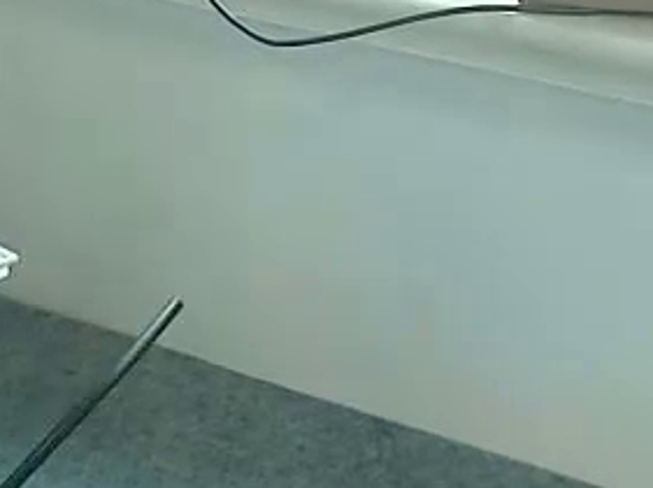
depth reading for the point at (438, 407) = 59 centimeters.
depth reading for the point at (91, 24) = 57 centimeters.
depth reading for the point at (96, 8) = 56 centimeters.
